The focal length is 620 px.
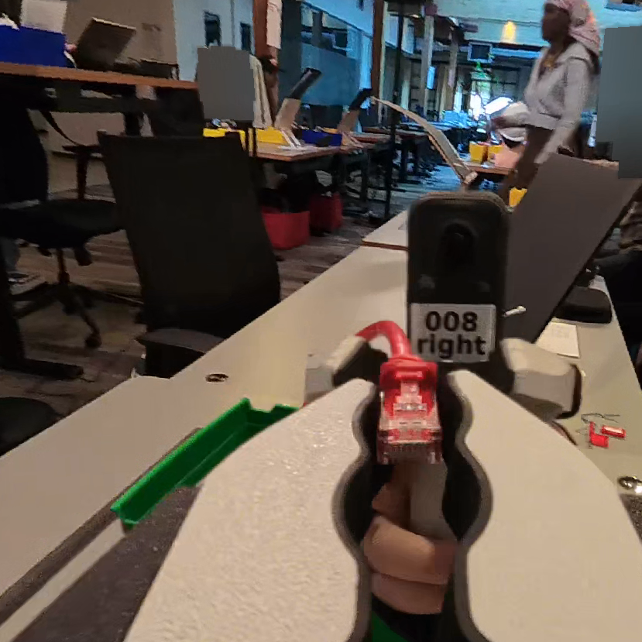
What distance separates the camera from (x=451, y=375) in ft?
0.395

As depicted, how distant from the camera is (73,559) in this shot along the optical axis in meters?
0.556

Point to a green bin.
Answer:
[197, 454]

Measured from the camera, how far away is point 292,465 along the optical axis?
0.324 ft

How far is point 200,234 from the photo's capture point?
5.364ft

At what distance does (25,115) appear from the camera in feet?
9.788

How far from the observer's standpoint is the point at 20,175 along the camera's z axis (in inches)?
120.42

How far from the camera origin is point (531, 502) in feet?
0.278

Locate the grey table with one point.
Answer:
(253, 375)
